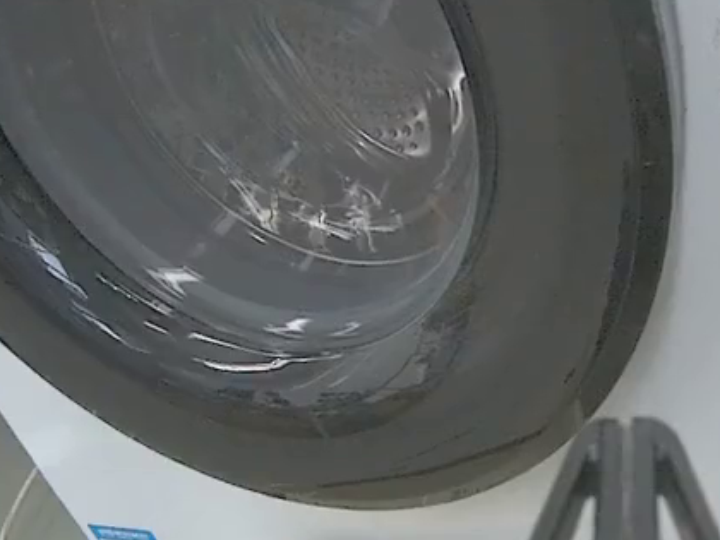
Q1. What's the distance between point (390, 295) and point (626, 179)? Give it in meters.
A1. 0.213 meters.

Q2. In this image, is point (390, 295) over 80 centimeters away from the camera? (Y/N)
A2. N.

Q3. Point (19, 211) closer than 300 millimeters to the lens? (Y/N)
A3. N.

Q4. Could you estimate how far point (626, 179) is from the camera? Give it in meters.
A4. 0.338 meters.

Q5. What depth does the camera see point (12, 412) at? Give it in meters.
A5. 0.722 meters.

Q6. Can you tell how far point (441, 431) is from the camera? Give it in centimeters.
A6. 46.6 centimeters.

